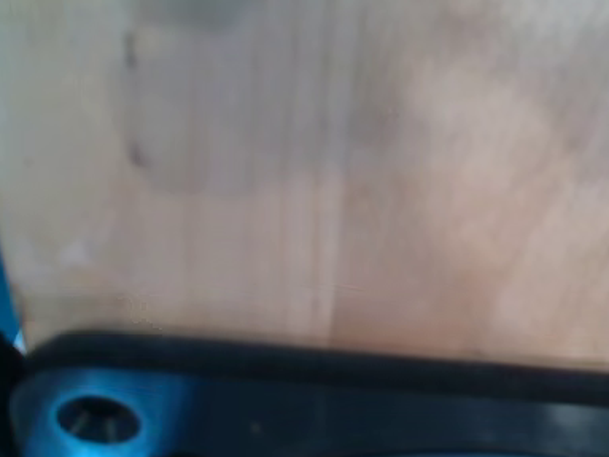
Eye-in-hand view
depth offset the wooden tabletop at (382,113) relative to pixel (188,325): -0.03 metres.
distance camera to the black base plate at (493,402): 0.14 metres.
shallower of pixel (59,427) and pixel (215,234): Pixel (215,234).
